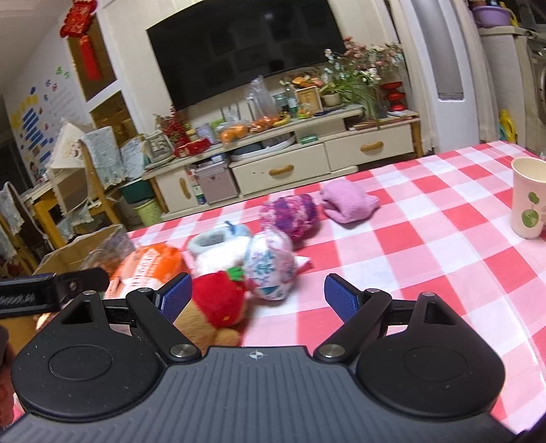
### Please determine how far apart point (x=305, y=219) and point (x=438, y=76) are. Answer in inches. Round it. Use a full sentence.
A straight line from point (x=305, y=219) to point (x=438, y=76) would be 52 inches long.

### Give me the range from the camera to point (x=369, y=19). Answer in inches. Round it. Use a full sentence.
Along the camera's viewing axis, point (x=369, y=19) is 45 inches out.

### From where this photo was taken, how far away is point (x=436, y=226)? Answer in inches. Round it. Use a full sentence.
The depth of point (x=436, y=226) is 10 inches.

